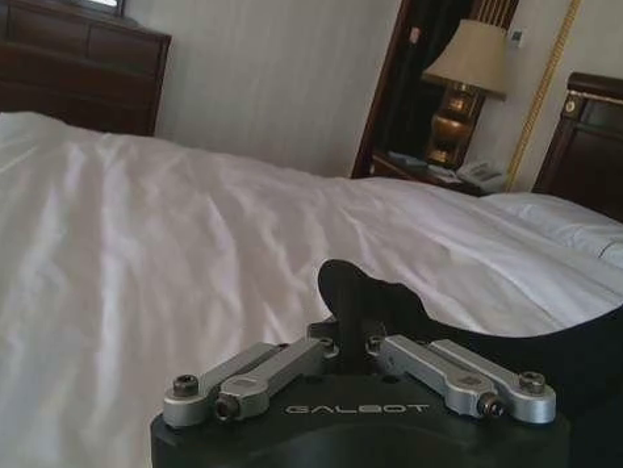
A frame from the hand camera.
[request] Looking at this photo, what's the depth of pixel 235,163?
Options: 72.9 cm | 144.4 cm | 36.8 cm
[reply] 144.4 cm
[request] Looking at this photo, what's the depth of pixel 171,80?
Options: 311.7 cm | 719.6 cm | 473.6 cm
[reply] 311.7 cm
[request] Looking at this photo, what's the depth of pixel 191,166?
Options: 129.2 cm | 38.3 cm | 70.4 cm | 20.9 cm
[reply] 129.2 cm
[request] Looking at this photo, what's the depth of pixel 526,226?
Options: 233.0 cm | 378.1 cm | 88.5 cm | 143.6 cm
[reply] 143.6 cm
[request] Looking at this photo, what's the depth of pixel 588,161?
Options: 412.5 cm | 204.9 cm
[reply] 204.9 cm
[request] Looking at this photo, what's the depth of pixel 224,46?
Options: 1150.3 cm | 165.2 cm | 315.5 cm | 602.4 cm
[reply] 315.5 cm
